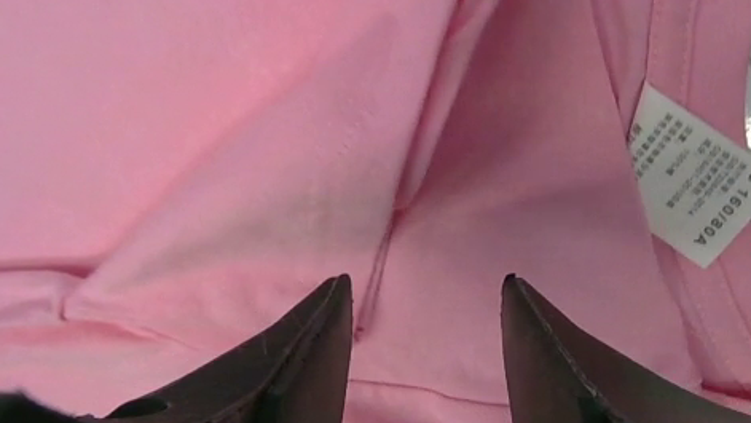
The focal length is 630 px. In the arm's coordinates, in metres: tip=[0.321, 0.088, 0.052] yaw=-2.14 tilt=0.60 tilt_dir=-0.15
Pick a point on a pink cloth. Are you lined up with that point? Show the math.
Pink cloth: pixel (231, 64)
Where the gripper would land if lowered vertically: (463, 234)
Offset right in the picture ≈ -0.070 m
Offset up in the picture ≈ 0.048 m
Picture right, in the arm's axes = (cos(yaw), sin(yaw)) = (cos(-2.14), sin(-2.14)) = (-0.539, -0.842)
Picture up, in the arm's axes = (-sin(yaw), cos(yaw)) = (0.842, -0.539)
Move = offset right × picture right + offset up × picture up = -0.070 × (-0.539, -0.842) + 0.048 × (0.842, -0.539) = (0.078, 0.033) m
Goal = tip + move = (0.321, 0.088) + (0.078, 0.033) = (0.399, 0.121) m
Distance to move = √(0.078² + 0.033²) = 0.085 m
Lined up (within 0.02 m)? 0.085 ≥ 0.02, so no
